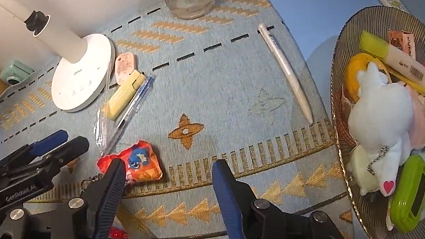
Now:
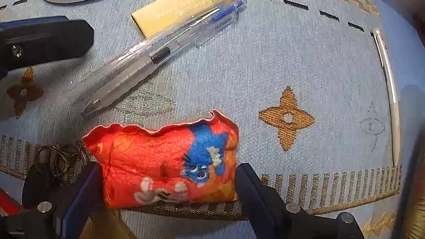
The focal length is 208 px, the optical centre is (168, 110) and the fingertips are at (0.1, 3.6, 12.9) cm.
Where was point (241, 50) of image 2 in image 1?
[155, 105]
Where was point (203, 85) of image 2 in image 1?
[140, 131]
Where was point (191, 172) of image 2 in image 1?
[131, 165]
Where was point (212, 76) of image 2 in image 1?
[143, 125]
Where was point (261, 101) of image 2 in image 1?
[169, 128]
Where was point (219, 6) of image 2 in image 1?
[138, 88]
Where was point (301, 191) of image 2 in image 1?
[205, 168]
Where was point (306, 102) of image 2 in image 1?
[196, 117]
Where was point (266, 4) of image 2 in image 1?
[166, 69]
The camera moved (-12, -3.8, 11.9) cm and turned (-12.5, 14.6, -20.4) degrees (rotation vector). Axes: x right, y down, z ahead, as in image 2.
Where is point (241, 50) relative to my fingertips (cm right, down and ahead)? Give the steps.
Match in image 1: (155, 105)
Lens distortion: small
Without the rotation = (155, 105) rotated by (12.5, -14.6, 20.4) degrees = (111, 43)
Shift in x = 111 − 241 = -130 px
Pixels from centre = 111 − 168 = -57 px
Depth = (focal length × move right − pixels from centre × move ahead) ÷ shift = (208 × (-12) − (-57) × 11.9) ÷ (-130) = (-2496 − (-678.3)) ÷ (-130) = -1817.7 ÷ (-130) = 14.0 cm
Right of the camera ≈ 5.3 cm
Down from the camera ≈ -4.4 cm
Offset = (right, down, depth) − fingertips = (5.3, -4.4, 14.0) − (0.1, 3.6, 12.9) = (5.2, -8.0, 1.1) cm
Is that point where the fingertips would close? no
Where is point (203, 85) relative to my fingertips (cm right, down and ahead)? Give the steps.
Match in image 1: (140, 131)
Lens distortion: small
Without the rotation = (140, 131) rotated by (12.5, -14.6, 20.4) degrees = (86, 64)
Shift in x = 86 − 203 = -117 px
Pixels from centre = 86 − 168 = -82 px
Depth = (focal length × move right − pixels from centre × move ahead) ÷ shift = (208 × (-12) − (-82) × 11.9) ÷ (-117) = (-2496 − (-975.8)) ÷ (-117) = -1520.2 ÷ (-117) = 13.0 cm
Right of the camera = (x − centre x) × depth ÷ focal length = (203 − 168) × 13.0 ÷ 208 = 2.2 cm
Down from the camera = (y − centre y) × depth ÷ focal length = (85 − 110) × 13.0 ÷ 208 = -1.6 cm
Offset = (right, down, depth) − fingertips = (2.2, -1.6, 13.0) − (0.1, 3.6, 12.9) = (2.1, -5.2, 0.1) cm
Is that point where the fingertips would close? no
